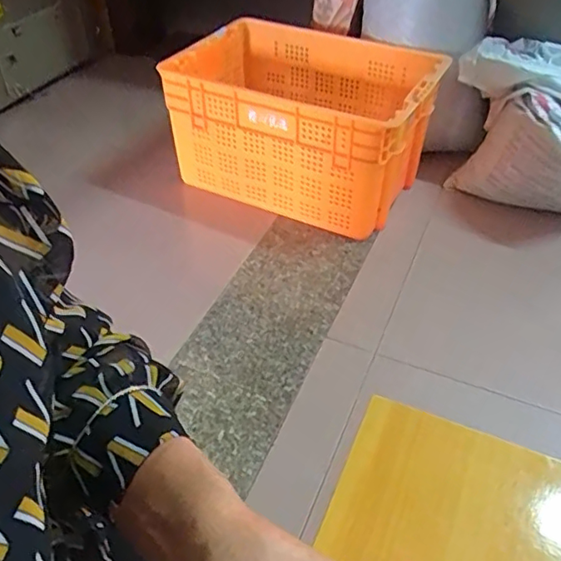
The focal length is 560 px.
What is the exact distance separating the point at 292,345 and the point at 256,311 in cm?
11.8

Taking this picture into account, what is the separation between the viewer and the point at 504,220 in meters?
1.452

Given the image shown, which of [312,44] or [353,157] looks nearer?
[353,157]

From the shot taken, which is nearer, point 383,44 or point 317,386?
point 317,386

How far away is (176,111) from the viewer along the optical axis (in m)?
1.334

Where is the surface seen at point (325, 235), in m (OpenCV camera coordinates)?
(0.108, -0.108, 1.349)

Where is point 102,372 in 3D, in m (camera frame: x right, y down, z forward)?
(-0.103, 0.053, 0.325)

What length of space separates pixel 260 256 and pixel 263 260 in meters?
0.015

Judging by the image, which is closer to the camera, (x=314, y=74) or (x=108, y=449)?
(x=108, y=449)

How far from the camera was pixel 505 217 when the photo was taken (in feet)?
4.750

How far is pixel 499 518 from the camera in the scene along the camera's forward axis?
13.48 inches

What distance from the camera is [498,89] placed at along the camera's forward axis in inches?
51.74

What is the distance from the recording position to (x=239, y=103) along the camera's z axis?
4.021 ft

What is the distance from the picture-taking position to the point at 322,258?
1292 millimetres

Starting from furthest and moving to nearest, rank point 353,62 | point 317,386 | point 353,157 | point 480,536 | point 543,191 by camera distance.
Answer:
point 353,62
point 543,191
point 353,157
point 317,386
point 480,536

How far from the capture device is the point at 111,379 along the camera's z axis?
1.066ft

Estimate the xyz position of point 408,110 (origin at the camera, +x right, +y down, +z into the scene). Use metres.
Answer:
(0.260, -0.346, 1.137)

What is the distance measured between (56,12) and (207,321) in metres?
1.379

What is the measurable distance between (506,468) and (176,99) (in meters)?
1.165

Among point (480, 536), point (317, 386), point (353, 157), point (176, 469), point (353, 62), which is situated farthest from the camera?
point (353, 62)

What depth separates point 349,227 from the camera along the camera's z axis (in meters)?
1.313

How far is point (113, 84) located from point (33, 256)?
1938 millimetres

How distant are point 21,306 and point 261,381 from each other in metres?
0.821
